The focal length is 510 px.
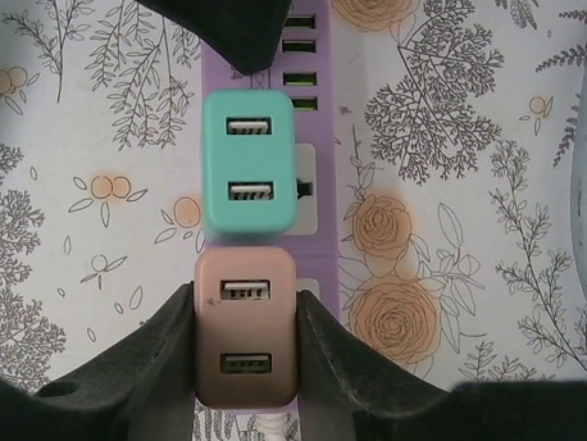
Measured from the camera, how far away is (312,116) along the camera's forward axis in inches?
7.45

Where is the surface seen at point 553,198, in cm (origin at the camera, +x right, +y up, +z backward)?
(11.5, 1.0, -23.2)

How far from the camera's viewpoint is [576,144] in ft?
0.774

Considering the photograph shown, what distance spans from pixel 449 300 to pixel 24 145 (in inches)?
7.54

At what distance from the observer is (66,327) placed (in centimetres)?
19.8

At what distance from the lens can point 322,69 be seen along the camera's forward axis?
0.192m

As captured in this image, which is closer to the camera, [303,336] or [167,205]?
[303,336]

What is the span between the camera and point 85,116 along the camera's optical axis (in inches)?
8.14

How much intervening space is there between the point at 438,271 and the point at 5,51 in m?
0.207

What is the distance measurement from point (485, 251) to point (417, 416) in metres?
0.196

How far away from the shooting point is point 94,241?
203 mm

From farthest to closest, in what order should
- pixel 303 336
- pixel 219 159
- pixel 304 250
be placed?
pixel 304 250
pixel 219 159
pixel 303 336

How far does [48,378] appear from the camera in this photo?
7.70 inches

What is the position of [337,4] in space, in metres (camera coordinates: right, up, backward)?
(0.019, 0.095, -0.226)

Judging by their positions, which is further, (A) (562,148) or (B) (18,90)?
(A) (562,148)

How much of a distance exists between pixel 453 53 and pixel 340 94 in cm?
5.5

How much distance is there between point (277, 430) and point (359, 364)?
0.134 metres

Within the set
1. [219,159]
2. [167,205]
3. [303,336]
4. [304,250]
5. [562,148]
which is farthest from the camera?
[562,148]

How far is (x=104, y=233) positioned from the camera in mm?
204

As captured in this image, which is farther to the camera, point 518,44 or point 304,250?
point 518,44

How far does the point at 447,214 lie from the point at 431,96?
0.053m

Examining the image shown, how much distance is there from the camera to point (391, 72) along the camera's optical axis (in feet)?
0.744

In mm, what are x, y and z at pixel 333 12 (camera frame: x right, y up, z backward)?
(17, 91, -226)
